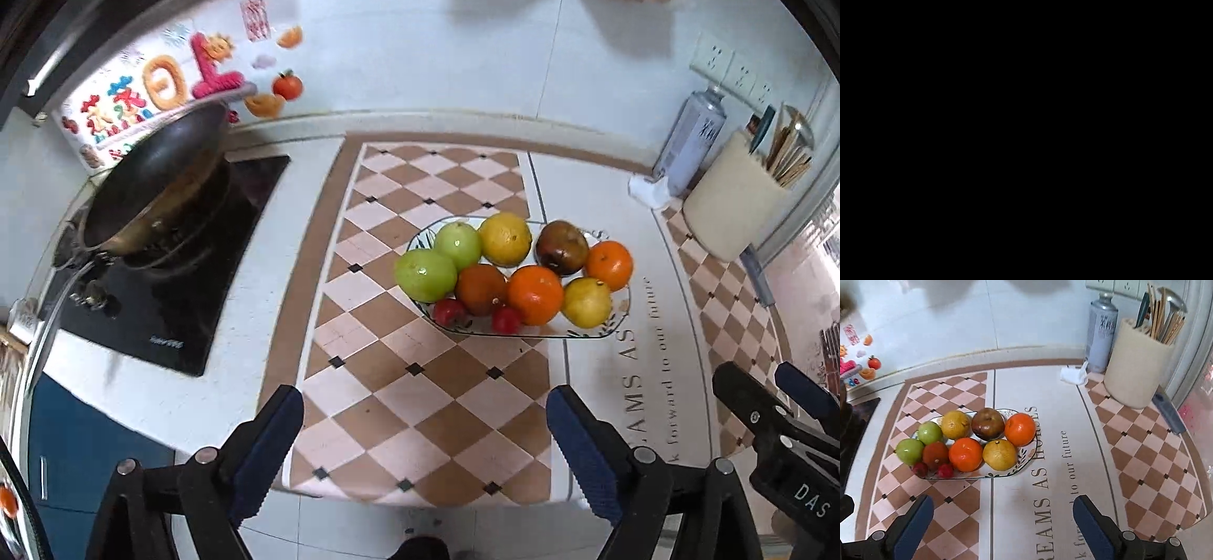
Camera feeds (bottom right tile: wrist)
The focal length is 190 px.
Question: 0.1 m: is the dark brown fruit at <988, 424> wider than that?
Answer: No

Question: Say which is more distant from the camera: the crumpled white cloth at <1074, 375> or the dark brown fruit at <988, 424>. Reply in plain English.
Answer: My answer is the crumpled white cloth.

